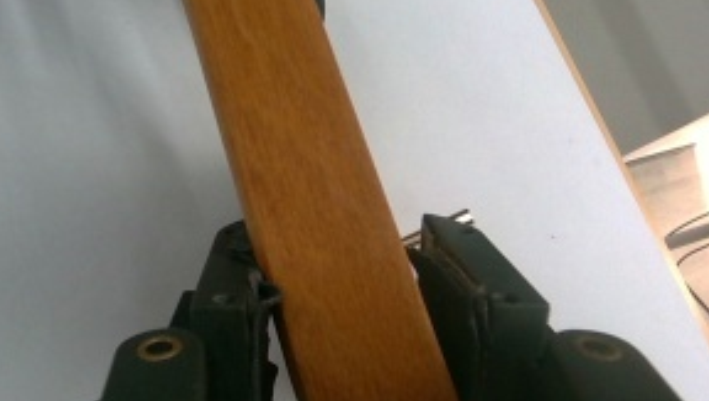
What's the depth of the surface at (23, 234) in this frame? Use inches. Leave out the unit.
Answer:
6.8
Estimate how far from the lens the surface at (594, 13) is. Use inches. Leave out the unit.
Answer:
66.8
Not the pixel distance, the real one: how far is the surface at (594, 13) from the surface at (680, 239)? Use inches. Leave out the unit.
Answer:
28.1
Depth to the surface at (680, 239), please. Use inches. Leave out the unit.
Answer:
65.0
The surface at (611, 266) — depth? Use inches. Leave out the unit.
Answer:
15.3
